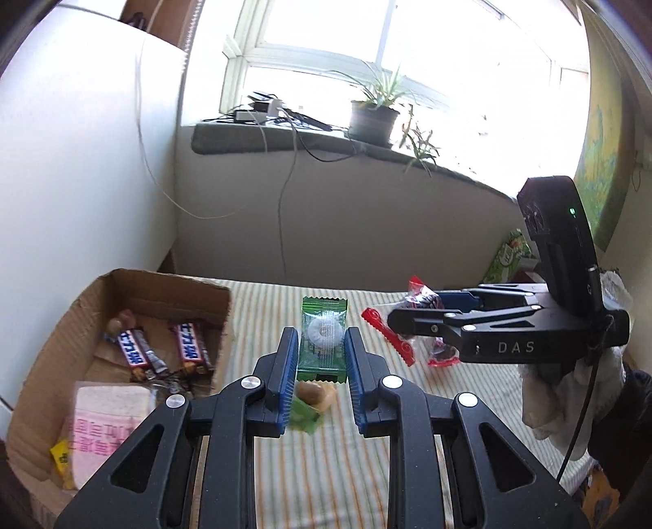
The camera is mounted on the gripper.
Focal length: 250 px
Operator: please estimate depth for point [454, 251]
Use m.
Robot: 0.797
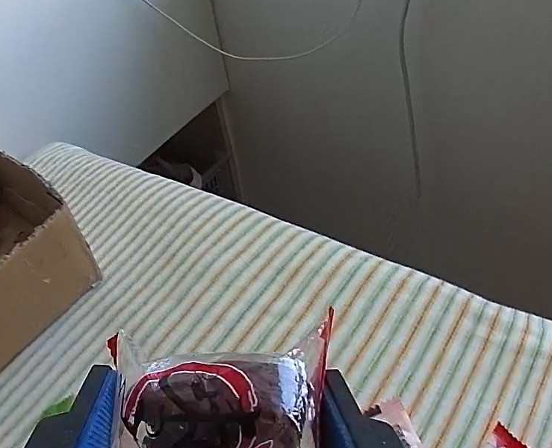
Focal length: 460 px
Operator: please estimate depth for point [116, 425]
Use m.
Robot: 0.100
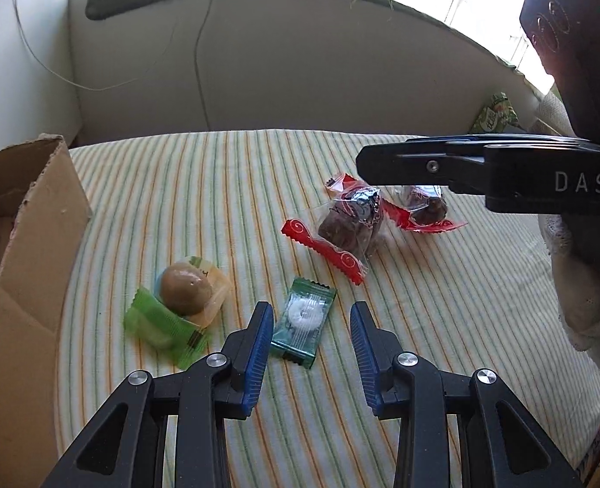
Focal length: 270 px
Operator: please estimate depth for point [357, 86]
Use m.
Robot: 0.544
